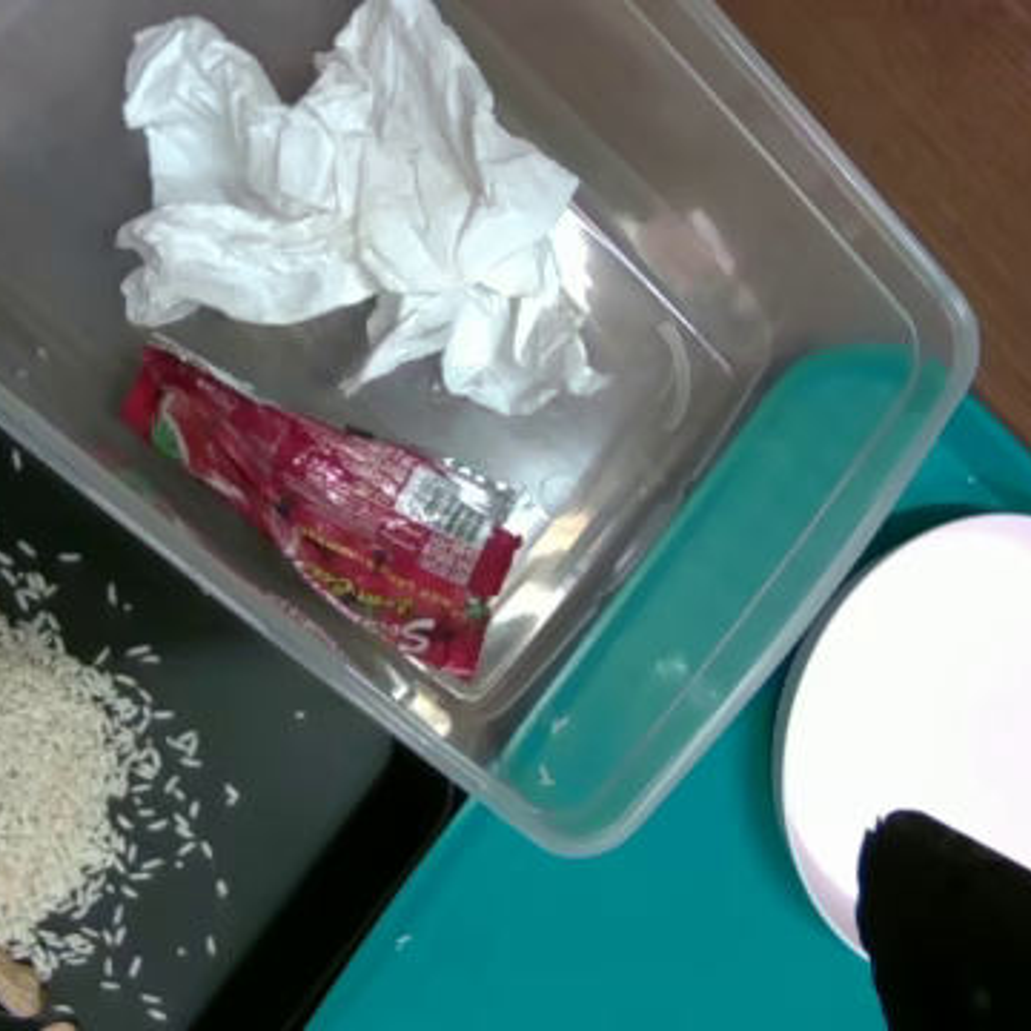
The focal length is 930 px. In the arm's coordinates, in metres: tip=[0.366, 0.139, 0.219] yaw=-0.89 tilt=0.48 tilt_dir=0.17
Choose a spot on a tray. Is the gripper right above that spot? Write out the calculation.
Tray: pixel (662, 935)
Where the gripper would land: (284, 637)
Error right in the image ≈ 0.154 m
Error up in the image ≈ -0.136 m
Image right, in the arm's axes = (cos(yaw), sin(yaw)) = (cos(-0.89), sin(-0.89)) = (0.629, -0.777)
Image up, in the arm's axes = (-sin(yaw), cos(yaw)) = (0.777, 0.629)
Move = error right × image right + error up × image up = 0.154 × (0.629, -0.777) + (-0.136) × (0.777, 0.629) = (-0.009, -0.205) m
Target = tip + move = (0.366, 0.139) + (-0.009, -0.205) = (0.357, -0.066) m
Length of the move = √((-0.009)² + (-0.205)²) = 0.205 m
Lined up (within 0.02 m)? 0.205 ≥ 0.02, so no
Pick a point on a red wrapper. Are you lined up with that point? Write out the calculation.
Red wrapper: pixel (382, 525)
Where the gripper would land: (284, 637)
Error right in the image ≈ 0.040 m
Error up in the image ≈ 0.022 m
Image right, in the arm's axes = (cos(yaw), sin(yaw)) = (cos(-0.89), sin(-0.89)) = (0.629, -0.777)
Image up, in the arm's axes = (-sin(yaw), cos(yaw)) = (0.777, 0.629)
Move = error right × image right + error up × image up = 0.040 × (0.629, -0.777) + 0.022 × (0.777, 0.629) = (0.042, -0.017) m
Target = tip + move = (0.366, 0.139) + (0.042, -0.017) = (0.408, 0.122) m
Length of the move = √(0.042² + (-0.017)²) = 0.045 m
Lined up (within 0.02 m)? 0.045 ≥ 0.02, so no
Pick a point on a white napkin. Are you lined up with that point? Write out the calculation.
White napkin: pixel (350, 196)
Where the gripper would land: (284, 637)
Error right in the image ≈ 0.022 m
Error up in the image ≈ 0.117 m
Image right, in the arm's axes = (cos(yaw), sin(yaw)) = (cos(-0.89), sin(-0.89)) = (0.629, -0.777)
Image up, in the arm's axes = (-sin(yaw), cos(yaw)) = (0.777, 0.629)
Move = error right × image right + error up × image up = 0.022 × (0.629, -0.777) + 0.117 × (0.777, 0.629) = (0.105, 0.056) m
Target = tip + move = (0.366, 0.139) + (0.105, 0.056) = (0.471, 0.195) m
Length of the move = √(0.105² + 0.056²) = 0.119 m
Lined up (within 0.02 m)? 0.119 ≥ 0.02, so no
